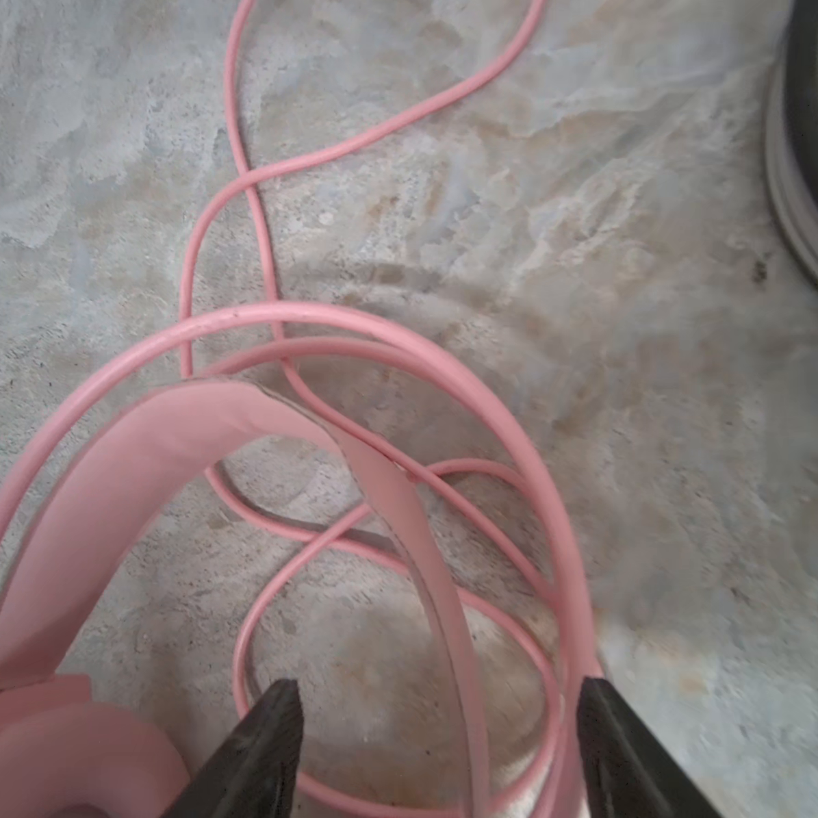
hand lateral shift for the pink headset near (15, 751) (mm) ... left: 102
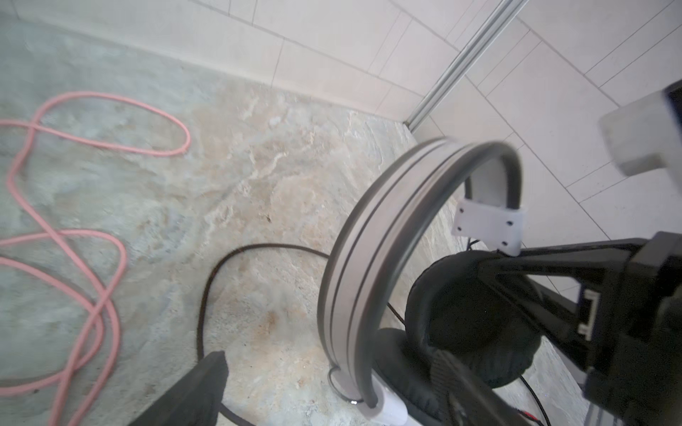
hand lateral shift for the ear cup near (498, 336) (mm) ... right: 137
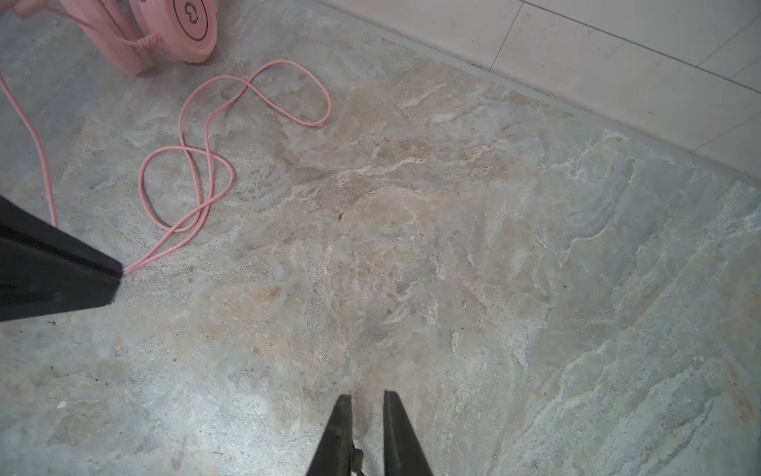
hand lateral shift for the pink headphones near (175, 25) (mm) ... left: 224
